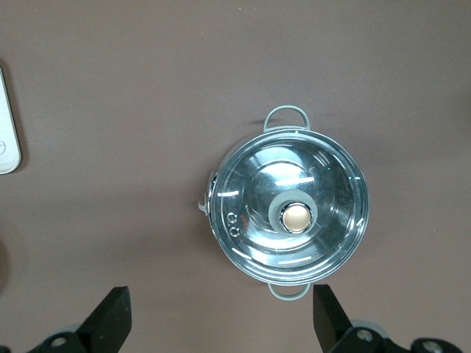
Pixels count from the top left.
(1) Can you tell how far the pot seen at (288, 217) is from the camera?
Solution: about 0.413 m
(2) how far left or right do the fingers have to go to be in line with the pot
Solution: right: 0.074 m
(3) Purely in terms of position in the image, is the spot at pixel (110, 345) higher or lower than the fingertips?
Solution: lower
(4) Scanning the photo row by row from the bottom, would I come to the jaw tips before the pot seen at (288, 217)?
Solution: yes
